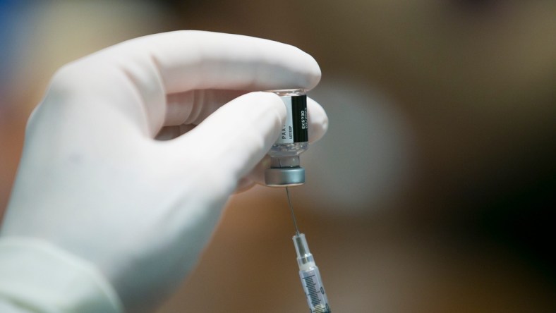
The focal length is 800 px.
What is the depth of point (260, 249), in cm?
34.1
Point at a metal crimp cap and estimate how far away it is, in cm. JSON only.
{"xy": [284, 176], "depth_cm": 26.6}
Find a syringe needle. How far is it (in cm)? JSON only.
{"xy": [292, 211], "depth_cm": 29.1}
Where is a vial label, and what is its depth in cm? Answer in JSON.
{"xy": [295, 120], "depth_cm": 26.6}
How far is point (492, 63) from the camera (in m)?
0.343
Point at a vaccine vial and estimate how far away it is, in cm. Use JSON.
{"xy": [289, 142], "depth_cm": 26.5}
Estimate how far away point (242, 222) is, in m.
0.342
